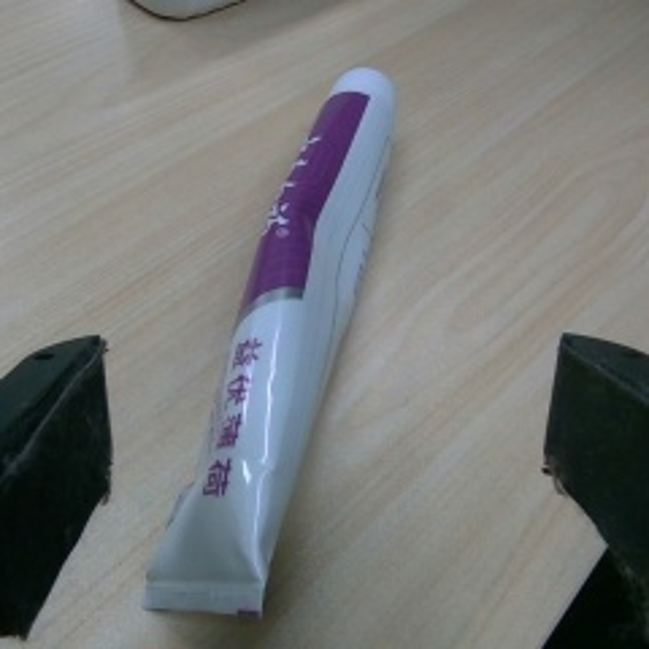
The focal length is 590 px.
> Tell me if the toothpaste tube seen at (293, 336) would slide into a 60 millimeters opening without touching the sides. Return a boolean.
True
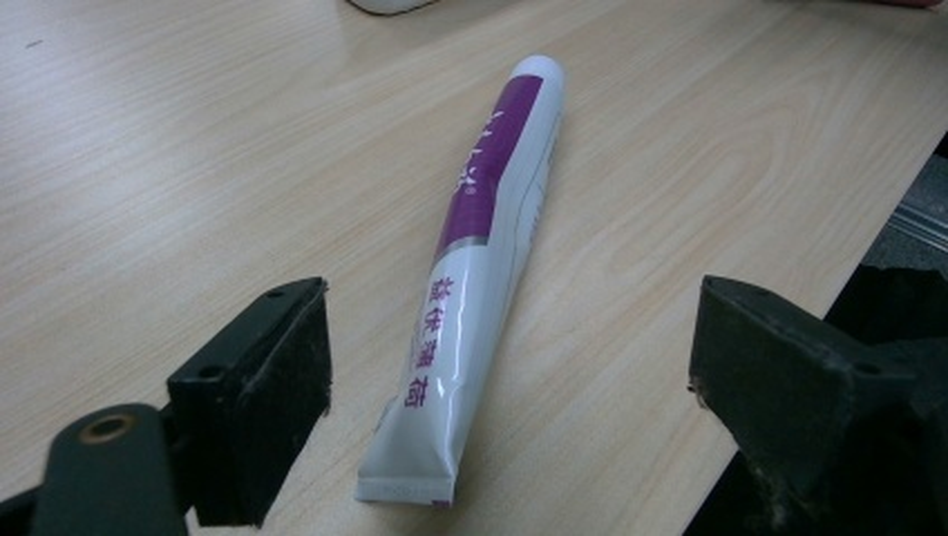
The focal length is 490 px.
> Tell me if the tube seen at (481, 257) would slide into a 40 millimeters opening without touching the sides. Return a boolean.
True
